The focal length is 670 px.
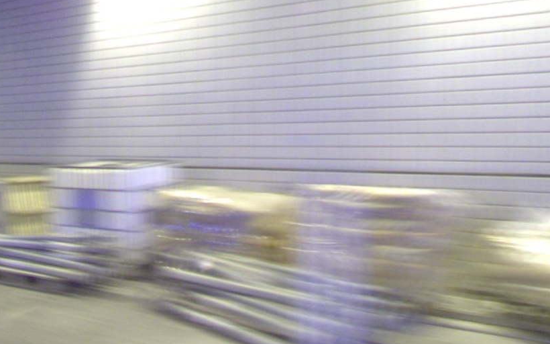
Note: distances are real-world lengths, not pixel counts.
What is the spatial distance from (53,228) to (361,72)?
4.48 meters

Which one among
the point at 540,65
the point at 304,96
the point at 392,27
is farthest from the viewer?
the point at 304,96

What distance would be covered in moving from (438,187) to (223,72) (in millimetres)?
2592

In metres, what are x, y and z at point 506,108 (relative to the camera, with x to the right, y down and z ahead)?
(1.97, -0.55, 6.41)

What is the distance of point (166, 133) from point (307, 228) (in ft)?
8.95

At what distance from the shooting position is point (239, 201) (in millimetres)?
6580

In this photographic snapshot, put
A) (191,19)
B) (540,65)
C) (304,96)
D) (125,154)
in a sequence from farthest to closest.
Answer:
(125,154) > (191,19) > (304,96) > (540,65)

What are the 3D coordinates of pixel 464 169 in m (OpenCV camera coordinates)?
(1.66, -0.03, 6.56)

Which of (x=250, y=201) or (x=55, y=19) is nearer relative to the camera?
(x=250, y=201)

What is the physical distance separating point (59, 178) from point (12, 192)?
755 mm

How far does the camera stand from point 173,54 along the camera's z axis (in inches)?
314

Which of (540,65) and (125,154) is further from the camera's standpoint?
(125,154)

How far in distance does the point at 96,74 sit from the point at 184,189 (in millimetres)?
2504

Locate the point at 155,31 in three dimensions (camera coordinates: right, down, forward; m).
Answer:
(-1.46, -1.69, 8.10)

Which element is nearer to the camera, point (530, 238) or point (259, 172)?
point (530, 238)

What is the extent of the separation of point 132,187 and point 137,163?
4.82 ft

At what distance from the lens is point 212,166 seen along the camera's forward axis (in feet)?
25.3

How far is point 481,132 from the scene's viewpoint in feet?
21.4

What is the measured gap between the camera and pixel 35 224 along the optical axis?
8.38m

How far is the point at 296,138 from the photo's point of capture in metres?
7.32

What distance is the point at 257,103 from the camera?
7.50 meters

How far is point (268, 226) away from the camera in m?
6.39

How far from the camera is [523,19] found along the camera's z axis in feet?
20.8
